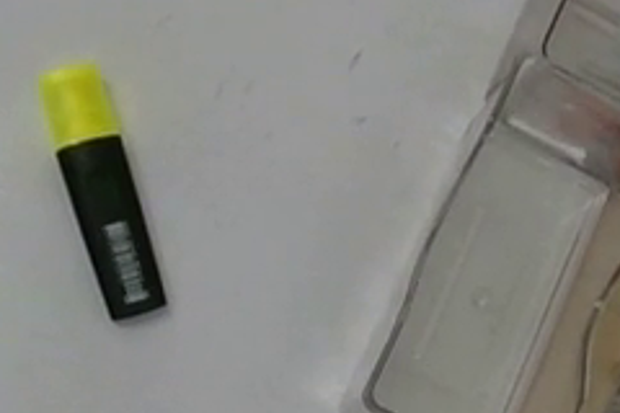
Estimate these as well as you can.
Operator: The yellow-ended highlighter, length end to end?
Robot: Roughly 104 mm.
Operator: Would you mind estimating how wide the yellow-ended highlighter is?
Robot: Roughly 26 mm.
